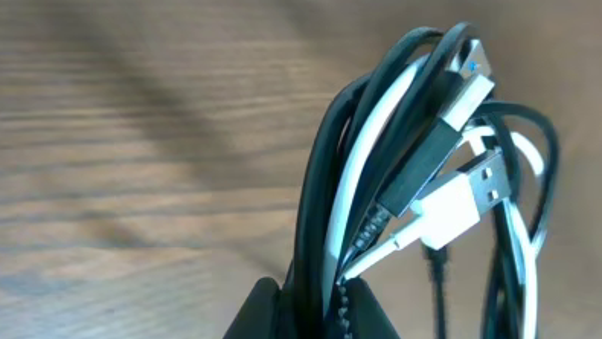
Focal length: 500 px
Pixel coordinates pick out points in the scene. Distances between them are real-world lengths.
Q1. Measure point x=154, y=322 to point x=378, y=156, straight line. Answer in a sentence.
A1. The Euclidean distance from point x=154, y=322 to point x=378, y=156 measures 21.4 centimetres.

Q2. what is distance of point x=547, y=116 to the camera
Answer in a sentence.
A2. The depth of point x=547, y=116 is 48.3 centimetres.

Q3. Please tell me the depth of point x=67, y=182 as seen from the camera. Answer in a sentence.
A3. The distance between the lens and point x=67, y=182 is 26.3 centimetres.

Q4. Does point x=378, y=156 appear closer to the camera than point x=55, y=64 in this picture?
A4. Yes

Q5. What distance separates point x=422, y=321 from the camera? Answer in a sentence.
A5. The z-distance from the camera to point x=422, y=321 is 37.0 centimetres.

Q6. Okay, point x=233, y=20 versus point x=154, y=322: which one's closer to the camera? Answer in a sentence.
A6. Between point x=154, y=322 and point x=233, y=20, the nearer to the camera turns out to be point x=154, y=322.

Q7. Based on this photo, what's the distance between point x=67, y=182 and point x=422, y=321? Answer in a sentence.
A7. Measured point to point, point x=67, y=182 and point x=422, y=321 are 26.0 centimetres apart.

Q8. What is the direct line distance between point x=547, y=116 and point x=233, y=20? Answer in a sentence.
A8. The estimated distance from point x=233, y=20 to point x=547, y=116 is 33.4 centimetres.

